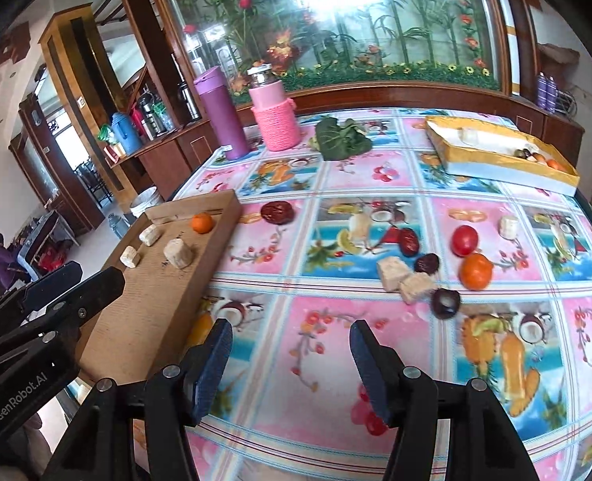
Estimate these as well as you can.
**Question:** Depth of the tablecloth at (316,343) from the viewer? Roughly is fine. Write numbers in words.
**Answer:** Eighteen centimetres

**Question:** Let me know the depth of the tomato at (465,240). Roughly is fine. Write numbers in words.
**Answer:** Nineteen centimetres

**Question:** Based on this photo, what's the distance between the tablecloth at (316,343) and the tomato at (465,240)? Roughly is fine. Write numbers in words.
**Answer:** Seventeen centimetres

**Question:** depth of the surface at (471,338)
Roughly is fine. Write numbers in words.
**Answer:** Fifteen centimetres

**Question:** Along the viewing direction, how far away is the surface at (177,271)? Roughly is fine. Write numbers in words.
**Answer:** Twenty-eight centimetres

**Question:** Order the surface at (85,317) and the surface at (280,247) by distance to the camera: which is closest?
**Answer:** The surface at (85,317)

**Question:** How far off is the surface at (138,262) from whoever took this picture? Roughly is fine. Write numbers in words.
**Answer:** Thirty-two centimetres

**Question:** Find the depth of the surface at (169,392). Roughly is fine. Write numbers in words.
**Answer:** Six centimetres

